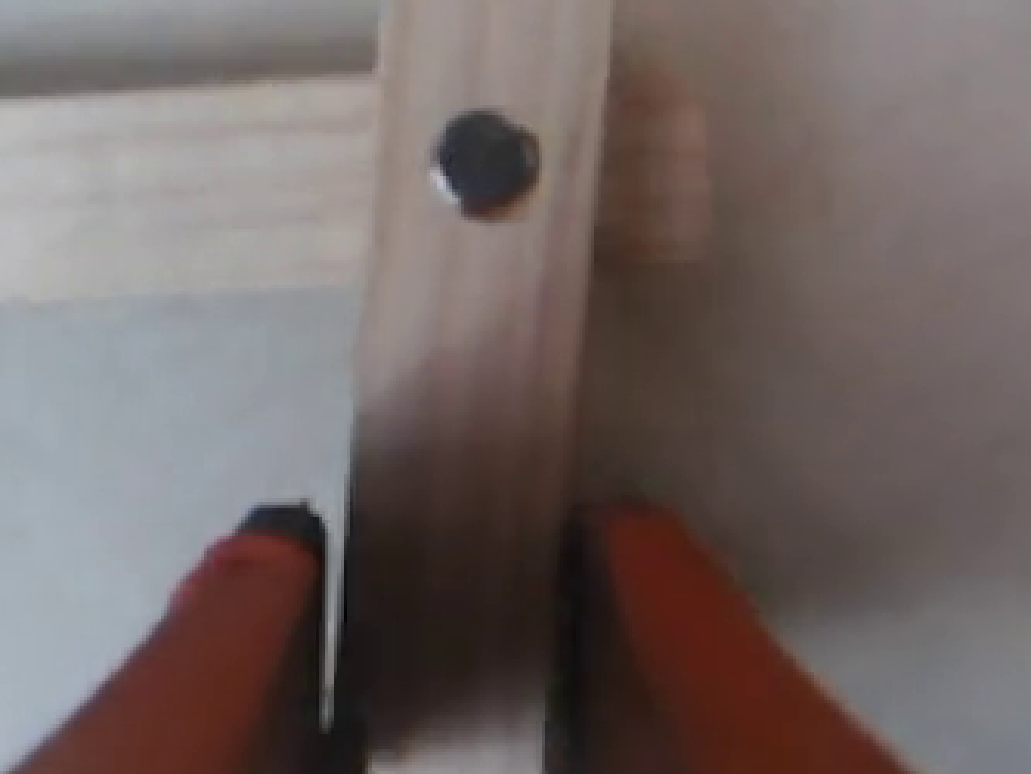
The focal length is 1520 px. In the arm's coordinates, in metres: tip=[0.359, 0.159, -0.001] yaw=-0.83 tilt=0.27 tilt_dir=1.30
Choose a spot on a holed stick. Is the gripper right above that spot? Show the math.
Holed stick: pixel (484, 308)
Spot straight below the gripper: (459, 618)
Error right in the picture ~ 0.002 m
Error up in the picture ~ 0.026 m
Picture right, in the arm's axes = (cos(yaw), sin(yaw)) = (cos(-0.83), sin(-0.83)) = (0.675, -0.738)
Picture up, in the arm's axes = (-sin(yaw), cos(yaw)) = (0.738, 0.675)
Move = error right * picture right + error up * picture up = 0.002 * (0.675, -0.738) + 0.026 * (0.738, 0.675) = (0.021, 0.016) m
Target = tip + move = (0.359, 0.159) + (0.021, 0.016) = (0.380, 0.175) m
Length of the move = sqrt(0.021**2 + 0.016**2) = 0.026 m
Lined up (within 0.02 m)? 0.026 >= 0.02, so no
